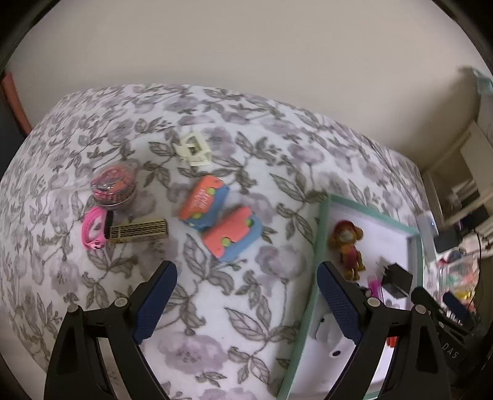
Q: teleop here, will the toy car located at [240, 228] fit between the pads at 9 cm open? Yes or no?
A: Yes
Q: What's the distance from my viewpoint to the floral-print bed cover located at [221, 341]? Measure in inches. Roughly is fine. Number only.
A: 7
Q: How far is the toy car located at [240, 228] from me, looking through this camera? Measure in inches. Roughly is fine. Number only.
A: 9
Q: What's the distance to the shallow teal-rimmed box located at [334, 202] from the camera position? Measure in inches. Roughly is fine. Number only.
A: 10
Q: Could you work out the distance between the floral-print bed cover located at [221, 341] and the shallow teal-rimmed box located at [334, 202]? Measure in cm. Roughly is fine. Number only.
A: 24
